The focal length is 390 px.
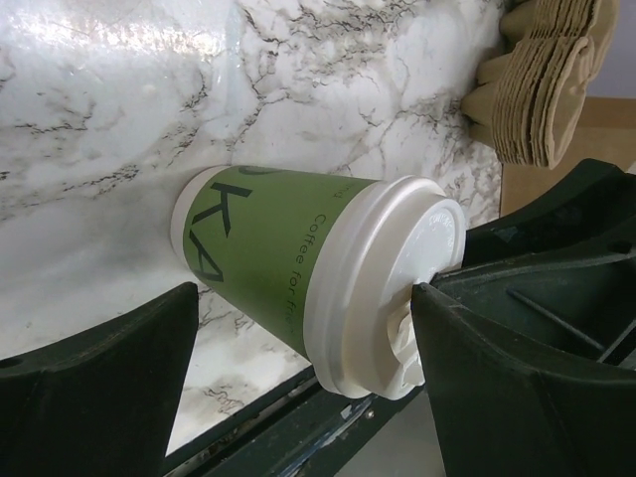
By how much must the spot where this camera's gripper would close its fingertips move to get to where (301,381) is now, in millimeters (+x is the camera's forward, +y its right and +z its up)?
(176, -10, -96)

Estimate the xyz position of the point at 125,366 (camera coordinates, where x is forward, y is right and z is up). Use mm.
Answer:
(93, -47, -30)

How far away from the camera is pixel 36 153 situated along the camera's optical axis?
14.6cm

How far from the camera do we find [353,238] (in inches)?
4.89

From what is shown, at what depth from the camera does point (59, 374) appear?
70 millimetres

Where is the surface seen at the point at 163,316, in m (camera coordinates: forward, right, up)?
(0.115, -0.047, -0.022)

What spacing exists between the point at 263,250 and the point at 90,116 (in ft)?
0.297

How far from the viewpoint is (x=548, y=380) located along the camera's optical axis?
0.060 m

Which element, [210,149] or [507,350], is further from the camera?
[210,149]

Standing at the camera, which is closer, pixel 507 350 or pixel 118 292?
pixel 507 350

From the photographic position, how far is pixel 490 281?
6.40 inches

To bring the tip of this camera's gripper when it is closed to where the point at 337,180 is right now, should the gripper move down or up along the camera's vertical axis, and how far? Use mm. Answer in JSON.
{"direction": "up", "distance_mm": 44}

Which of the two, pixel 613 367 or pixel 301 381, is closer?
pixel 613 367

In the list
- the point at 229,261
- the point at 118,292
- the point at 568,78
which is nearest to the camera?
the point at 229,261

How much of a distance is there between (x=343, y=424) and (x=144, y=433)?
32.0cm

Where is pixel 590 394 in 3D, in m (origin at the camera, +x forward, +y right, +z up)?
(0.050, 0.035, -0.020)

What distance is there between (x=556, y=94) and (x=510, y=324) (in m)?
0.253

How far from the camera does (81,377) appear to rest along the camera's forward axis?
7.6 centimetres

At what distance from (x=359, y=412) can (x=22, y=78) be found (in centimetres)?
38.6

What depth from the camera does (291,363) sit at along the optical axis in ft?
0.987

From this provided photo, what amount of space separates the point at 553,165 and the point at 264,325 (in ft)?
1.163

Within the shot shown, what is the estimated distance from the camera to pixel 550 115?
0.330 meters

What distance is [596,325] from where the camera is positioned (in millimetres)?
170

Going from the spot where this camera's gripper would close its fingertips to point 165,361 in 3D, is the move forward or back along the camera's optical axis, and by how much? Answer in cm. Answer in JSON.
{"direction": "back", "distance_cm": 3.2}

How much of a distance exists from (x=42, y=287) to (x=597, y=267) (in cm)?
23.4

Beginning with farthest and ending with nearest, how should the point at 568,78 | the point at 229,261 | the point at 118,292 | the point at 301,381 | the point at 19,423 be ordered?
the point at 568,78 → the point at 301,381 → the point at 118,292 → the point at 229,261 → the point at 19,423

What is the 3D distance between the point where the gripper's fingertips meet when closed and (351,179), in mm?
48
